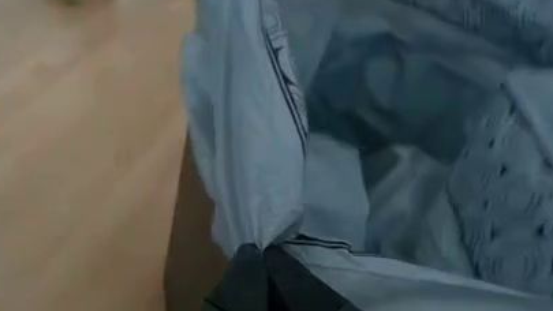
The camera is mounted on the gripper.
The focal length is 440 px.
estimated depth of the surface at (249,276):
0.085 meters
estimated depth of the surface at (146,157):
0.459 meters
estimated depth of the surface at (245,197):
0.107 meters
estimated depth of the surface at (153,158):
0.461 meters
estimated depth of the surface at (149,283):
0.372 meters
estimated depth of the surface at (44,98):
0.458 meters
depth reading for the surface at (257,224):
0.105 meters
